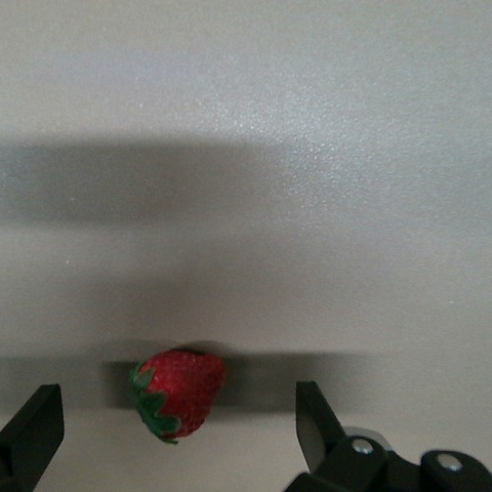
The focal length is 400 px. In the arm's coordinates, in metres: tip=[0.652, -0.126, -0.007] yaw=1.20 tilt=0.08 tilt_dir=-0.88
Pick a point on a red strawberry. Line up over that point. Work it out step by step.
Red strawberry: at (175, 386)
Spot straight below the gripper: (180, 392)
Offset right in the image ≈ 0.001 m
Offset up in the image ≈ 0.014 m
Image right, in the arm's axes = (cos(yaw), sin(yaw)) = (cos(1.20), sin(1.20)) = (0.362, 0.932)
Image up, in the arm's axes = (-sin(yaw), cos(yaw)) = (-0.932, 0.362)
Move = offset right × image right + offset up × image up = 0.001 × (0.362, 0.932) + 0.014 × (-0.932, 0.362) = (-0.013, 0.006) m
Goal = tip + move = (0.652, -0.126) + (-0.013, 0.006) = (0.639, -0.120) m
Distance to move = √((-0.013)² + 0.006²) = 0.014 m
Already lined up (within 0.02 m)? 0.014 < 0.02, so yes
